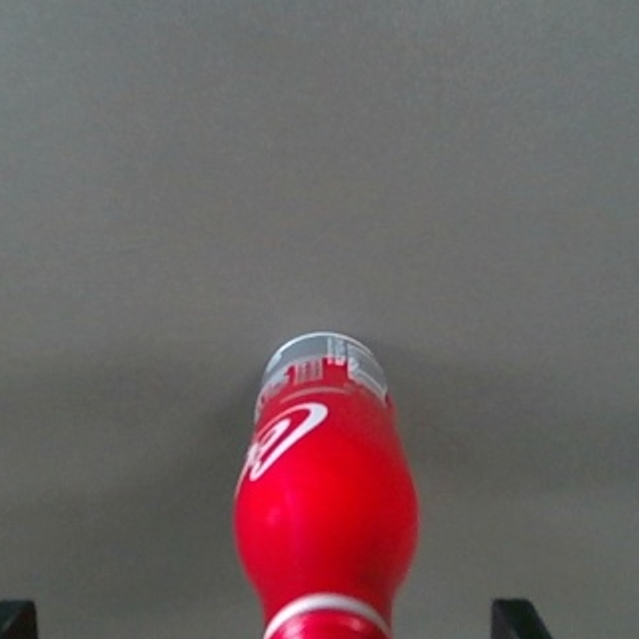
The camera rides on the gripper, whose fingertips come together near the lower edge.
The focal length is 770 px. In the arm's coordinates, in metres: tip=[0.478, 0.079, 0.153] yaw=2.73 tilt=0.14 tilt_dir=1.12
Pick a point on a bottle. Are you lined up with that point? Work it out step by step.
Bottle: at (324, 504)
Where the gripper would land: (256, 614)
Gap right in the image ≈ 0.014 m
Gap up in the image ≈ 0.012 m
Image right, in the arm's axes = (cos(yaw), sin(yaw)) = (cos(2.73), sin(2.73)) = (-0.916, 0.400)
Image up, in the arm's axes = (-sin(yaw), cos(yaw)) = (-0.400, -0.916)
Move = gap right × image right + gap up × image up = 0.014 × (-0.916, 0.400) + 0.012 × (-0.400, -0.916) = (-0.018, -0.005) m
Target = tip + move = (0.478, 0.079) + (-0.018, -0.005) = (0.460, 0.074) m
Distance to move = √((-0.018)² + (-0.005)²) = 0.019 m
Lined up (within 0.02 m)? 0.019 < 0.02, so yes
